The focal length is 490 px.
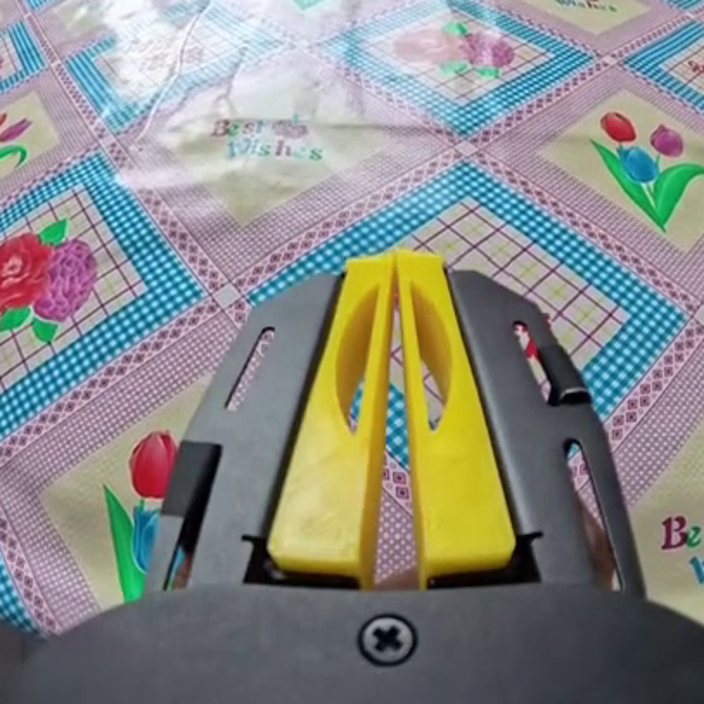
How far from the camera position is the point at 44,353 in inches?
16.92

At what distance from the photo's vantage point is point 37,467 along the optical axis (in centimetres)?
38.7

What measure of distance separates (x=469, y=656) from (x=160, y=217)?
515 mm

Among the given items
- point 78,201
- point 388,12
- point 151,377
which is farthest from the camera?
point 388,12

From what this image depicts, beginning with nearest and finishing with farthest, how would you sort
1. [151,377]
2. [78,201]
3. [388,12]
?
[151,377]
[78,201]
[388,12]

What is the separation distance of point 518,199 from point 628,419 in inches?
9.55

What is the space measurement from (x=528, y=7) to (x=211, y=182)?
58.0cm

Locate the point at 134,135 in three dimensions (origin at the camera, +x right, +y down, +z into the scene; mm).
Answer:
(-282, -261, 543)

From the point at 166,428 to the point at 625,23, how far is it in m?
0.86

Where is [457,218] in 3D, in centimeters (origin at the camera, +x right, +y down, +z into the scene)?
(10.2, -12.9, 45.2)

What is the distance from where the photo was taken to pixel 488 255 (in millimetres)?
432

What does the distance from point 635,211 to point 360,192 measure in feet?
0.96

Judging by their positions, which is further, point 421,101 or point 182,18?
point 182,18

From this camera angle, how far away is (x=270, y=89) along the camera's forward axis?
0.56 metres

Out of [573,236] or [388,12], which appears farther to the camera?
[388,12]

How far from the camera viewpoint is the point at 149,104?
1.863ft

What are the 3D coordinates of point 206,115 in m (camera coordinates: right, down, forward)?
(-0.188, -0.287, 0.546)

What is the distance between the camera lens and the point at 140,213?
1.596 feet

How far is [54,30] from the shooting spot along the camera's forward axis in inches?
27.71

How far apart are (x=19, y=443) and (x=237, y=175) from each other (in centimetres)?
34.8

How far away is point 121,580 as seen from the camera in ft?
1.16

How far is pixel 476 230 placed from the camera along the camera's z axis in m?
0.44

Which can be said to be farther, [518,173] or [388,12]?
[388,12]
